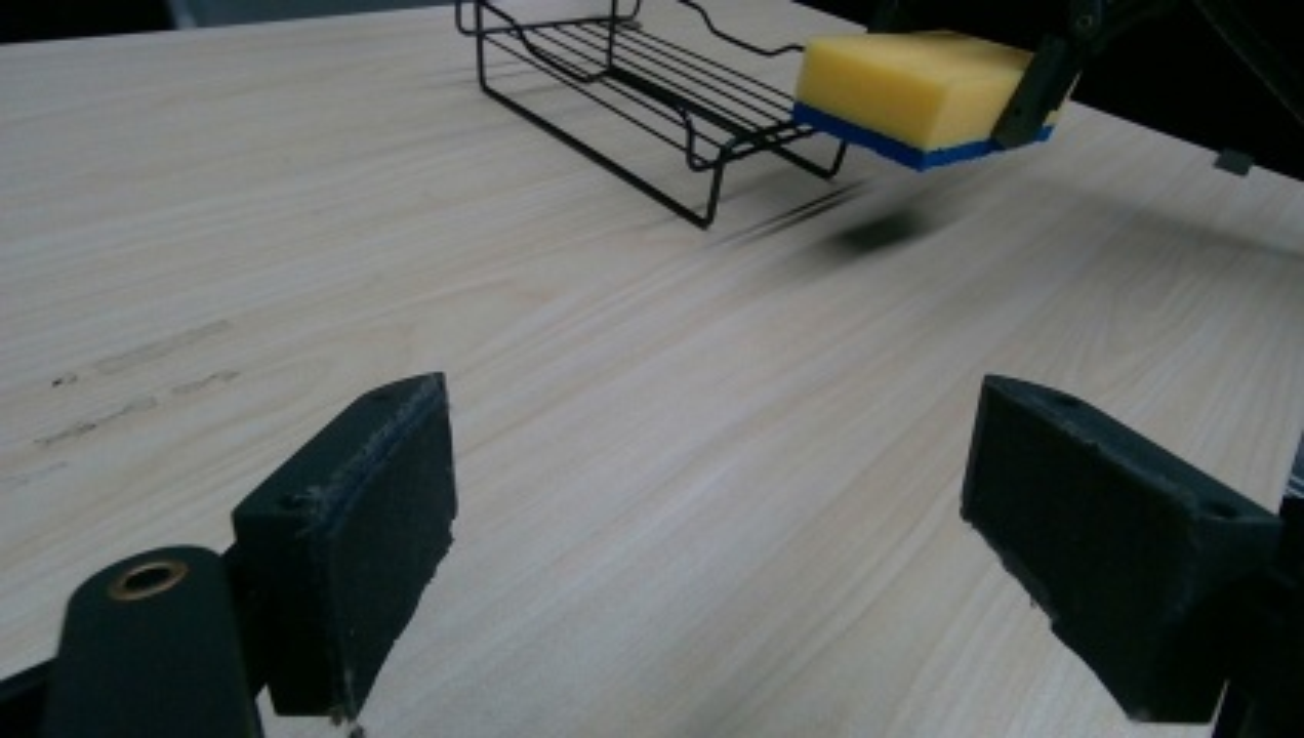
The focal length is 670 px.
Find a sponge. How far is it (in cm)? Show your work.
Pixel: (908, 93)
Edges: (804, 68), (998, 116)
Apparent size = sqrt((998 - 804)**2 + (116 - 68)**2) = 200 px
Actual size ~ 7.9 cm
Distance = focal length * actual size / apparent size = 670 * 7.9 / 200 = 26.5 cm
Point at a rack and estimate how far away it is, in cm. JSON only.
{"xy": [708, 112], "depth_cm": 40.8}
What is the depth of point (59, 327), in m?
0.22
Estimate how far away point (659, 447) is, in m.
0.22
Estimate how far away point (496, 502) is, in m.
0.20
